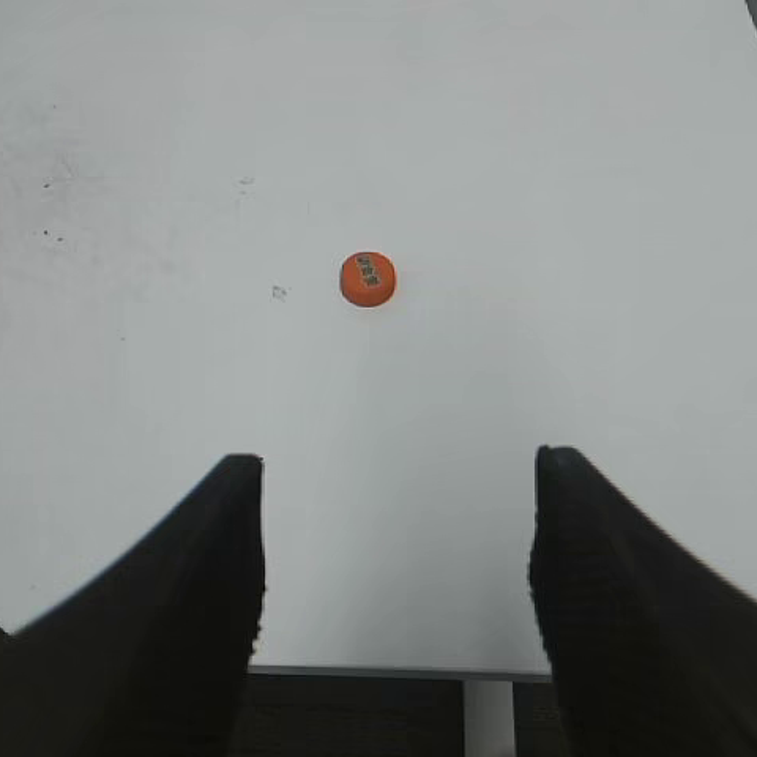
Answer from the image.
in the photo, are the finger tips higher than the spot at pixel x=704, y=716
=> yep
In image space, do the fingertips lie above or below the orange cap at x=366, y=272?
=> below
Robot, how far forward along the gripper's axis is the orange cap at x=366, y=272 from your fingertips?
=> 28 centimetres
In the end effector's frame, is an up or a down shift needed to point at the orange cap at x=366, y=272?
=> down
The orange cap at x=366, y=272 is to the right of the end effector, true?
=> nope
